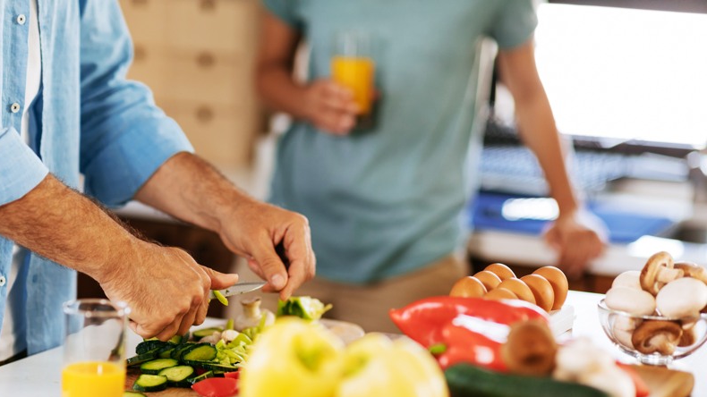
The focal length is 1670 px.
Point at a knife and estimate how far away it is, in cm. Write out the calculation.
Pixel: (238, 289)
Endpoints: (208, 296), (265, 282)
Span in pixels = √((265 - 208)² + (296 - 282)²) = 59 px
Physical span ≈ 6.8 cm
Depth = focal length × physical span / span in pixels = 1670 × 6.8 / 59 = 192.5 cm
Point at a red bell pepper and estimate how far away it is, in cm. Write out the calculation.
Pixel: (463, 326)
Endpoints: (395, 323), (547, 321)
Span in pixels = √((547 - 395)² + (323 - 321)²) = 152 px
Physical span ≈ 14.9 cm
Depth = focal length × physical span / span in pixels = 1670 × 14.9 / 152 = 163.7 cm
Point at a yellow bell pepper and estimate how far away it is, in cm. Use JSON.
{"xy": [393, 393], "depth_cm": 135.7}
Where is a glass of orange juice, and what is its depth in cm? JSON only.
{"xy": [94, 377], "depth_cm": 148.7}
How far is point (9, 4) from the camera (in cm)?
195.5
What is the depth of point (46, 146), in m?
2.107
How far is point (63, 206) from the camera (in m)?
1.812
